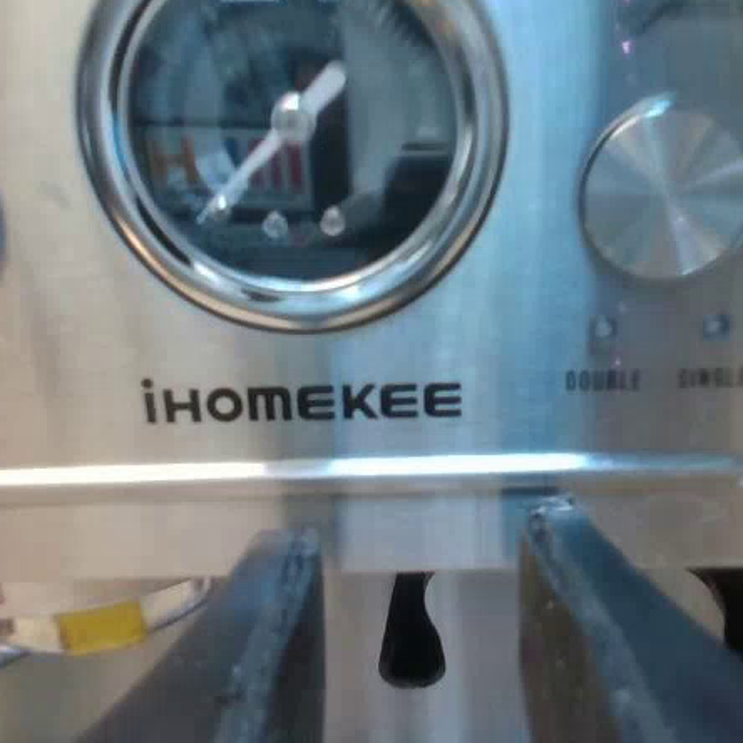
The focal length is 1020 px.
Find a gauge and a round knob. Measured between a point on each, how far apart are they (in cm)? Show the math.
Gauge: pixel (290, 124), depth ≈ 11.9 cm
Round knob: pixel (666, 191), depth ≈ 11.7 cm
Offset in the image plane ≈ 4.4 cm
Depth offset = 11.9 - 11.7 = 0.2 cm
Distance = √(offset in the image plane² + depth offset²) = √(4.4² + 0.2²) = 4.4 cm
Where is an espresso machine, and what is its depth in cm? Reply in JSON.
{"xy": [14, 425], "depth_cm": 12.8}
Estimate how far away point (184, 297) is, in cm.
12.3
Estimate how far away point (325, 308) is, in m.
0.124
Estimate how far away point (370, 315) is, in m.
0.124
